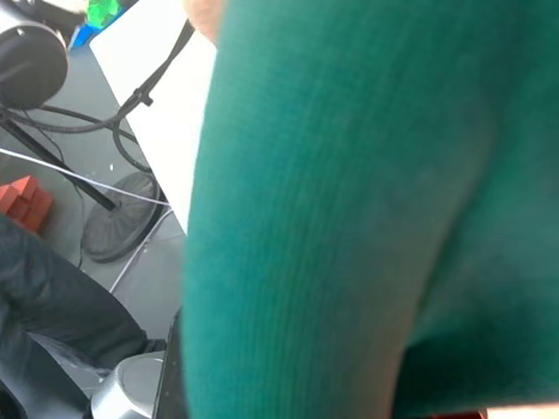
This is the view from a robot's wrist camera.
Q1. Please report the distance between the lens and the spot at pixel (113, 395). [centimeters] Number only.
A1. 43.2

Q2. which of the spot at pixel (176, 143) and the spot at pixel (1, 99) does the camera see from farther away
A2. spot at pixel (176, 143)

Q3. Where along the depth axis is the spot at pixel (290, 241), counting from the camera? [centimeters] Number only.
A3. 5.0

Q4. Which is nearer to us in this shot, the spot at pixel (164, 395) or the spot at pixel (73, 297)?
A4. spot at pixel (164, 395)

Q5. What's the depth of the spot at pixel (533, 48) in this frame? [centimeters] Number only.
A5. 5.1

